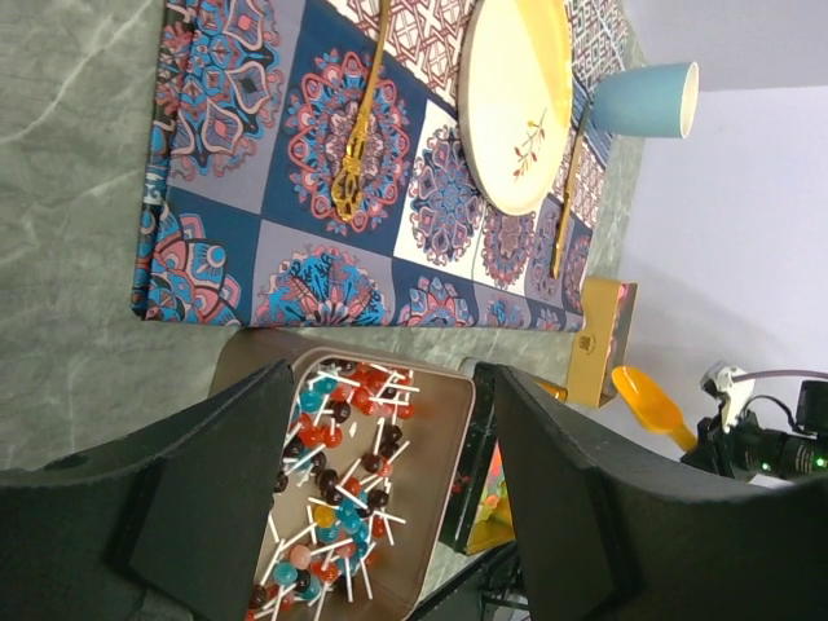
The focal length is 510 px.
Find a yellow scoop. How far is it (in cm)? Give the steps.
Position in the image: (653, 408)
Endpoints: (639, 421), (667, 396)
Size in pixels = √((667 - 639)² + (421 - 396)²) = 38 px
True size ≈ 5.7 cm
Depth = focal length × true size / size in pixels = 510 × 5.7 / 38 = 76.5 cm
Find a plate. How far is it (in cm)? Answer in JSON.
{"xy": [515, 61], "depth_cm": 43.2}
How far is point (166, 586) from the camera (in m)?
0.08
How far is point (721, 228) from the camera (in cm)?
81.7
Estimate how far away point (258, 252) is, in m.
0.27
